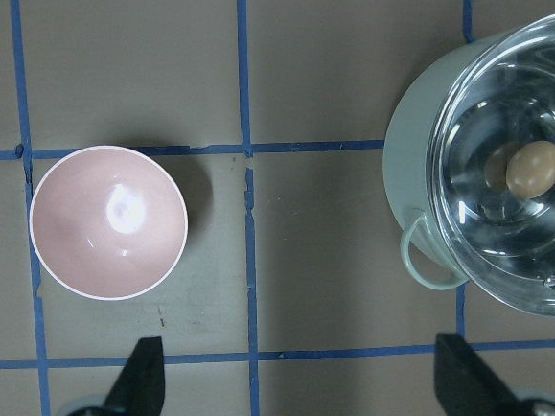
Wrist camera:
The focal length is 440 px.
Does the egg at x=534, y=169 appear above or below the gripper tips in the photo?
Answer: In the photo, the egg at x=534, y=169 is above the gripper tips.
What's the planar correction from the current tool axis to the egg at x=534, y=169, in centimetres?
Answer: It's 24.3 cm right and 4.7 cm up.
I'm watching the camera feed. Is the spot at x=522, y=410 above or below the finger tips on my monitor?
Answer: In the picture, the spot at x=522, y=410 is below the finger tips.
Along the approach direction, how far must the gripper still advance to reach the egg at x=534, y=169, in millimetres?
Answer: 259 mm more.
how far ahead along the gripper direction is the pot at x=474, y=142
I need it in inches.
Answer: 11.9 in.
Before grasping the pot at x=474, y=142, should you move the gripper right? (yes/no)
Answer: yes
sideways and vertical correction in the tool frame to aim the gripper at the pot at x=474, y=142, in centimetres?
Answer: Move 20.6 cm right and 7.2 cm up.
